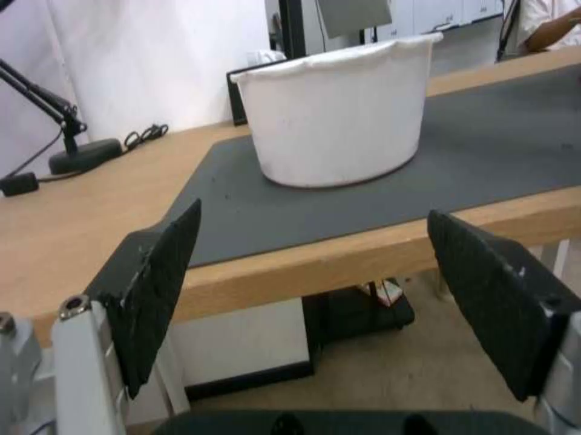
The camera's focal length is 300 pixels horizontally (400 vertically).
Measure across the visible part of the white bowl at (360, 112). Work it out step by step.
Physical span ≈ 18.4 cm
Edges: (252, 136), (424, 99)
Span in the image = √((424 − 252)² + (136 − 99)²) = 176 px
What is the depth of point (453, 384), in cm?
101.4
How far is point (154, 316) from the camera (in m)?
0.093
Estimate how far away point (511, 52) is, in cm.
192.8
